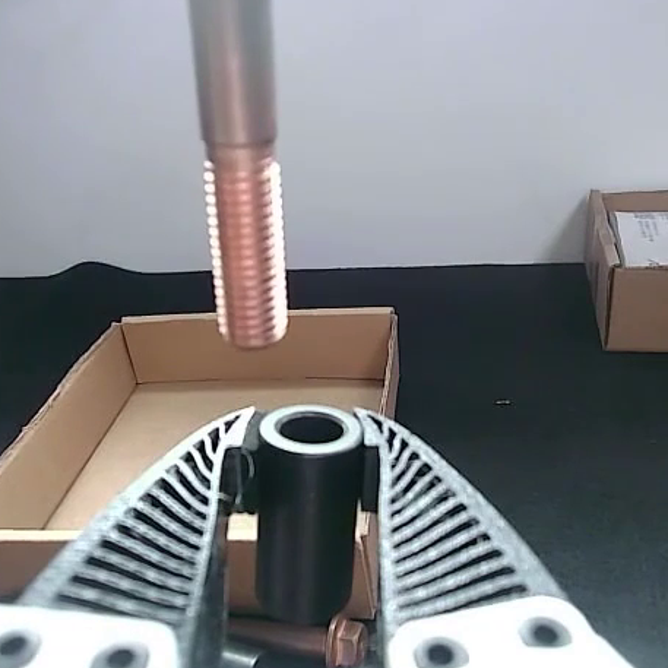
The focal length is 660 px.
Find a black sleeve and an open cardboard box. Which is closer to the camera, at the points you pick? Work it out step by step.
Black sleeve: at (304, 525), depth ≈ 11.8 cm
Open cardboard box: at (8, 560), depth ≈ 25.4 cm
Compare the depths: 11.8 < 25.4
Closer to the camera: black sleeve
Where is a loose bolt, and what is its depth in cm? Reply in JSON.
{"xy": [298, 643], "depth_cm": 23.1}
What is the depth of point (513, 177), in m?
0.44
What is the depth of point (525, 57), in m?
0.40
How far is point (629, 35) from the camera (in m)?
0.38
